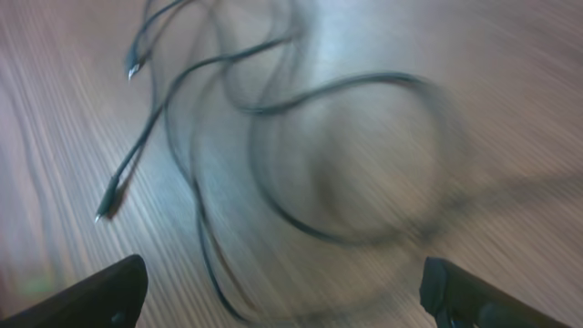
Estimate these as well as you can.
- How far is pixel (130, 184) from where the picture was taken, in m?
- Maybe 0.244 meters.
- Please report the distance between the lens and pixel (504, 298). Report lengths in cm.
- Somewhere near 6.6 centimeters.
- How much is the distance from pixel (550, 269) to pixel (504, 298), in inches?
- I'd say 3.9 inches.
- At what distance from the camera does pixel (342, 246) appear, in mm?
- Roughly 170 millimeters.
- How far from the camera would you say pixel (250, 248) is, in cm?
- About 19.3 centimeters.
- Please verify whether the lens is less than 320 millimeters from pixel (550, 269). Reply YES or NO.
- YES
